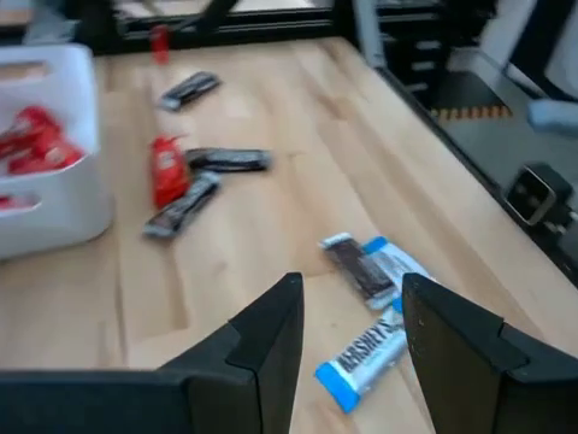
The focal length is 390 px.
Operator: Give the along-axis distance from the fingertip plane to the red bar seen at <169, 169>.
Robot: 255 millimeters in the pointing direction.
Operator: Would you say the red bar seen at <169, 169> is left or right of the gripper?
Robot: From what I can see, left.
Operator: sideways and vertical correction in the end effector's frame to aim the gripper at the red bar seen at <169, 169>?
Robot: You'd move 148 millimeters left and 22 millimeters down.
